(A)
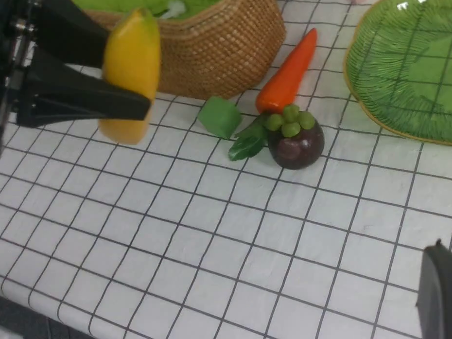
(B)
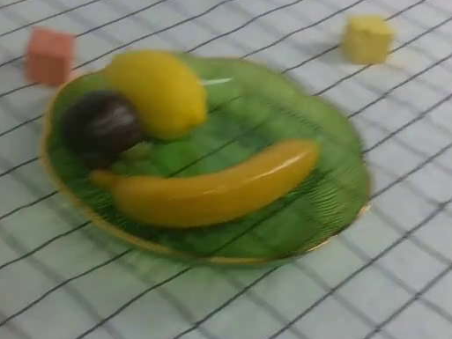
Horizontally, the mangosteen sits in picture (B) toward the left.
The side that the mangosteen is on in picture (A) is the right.
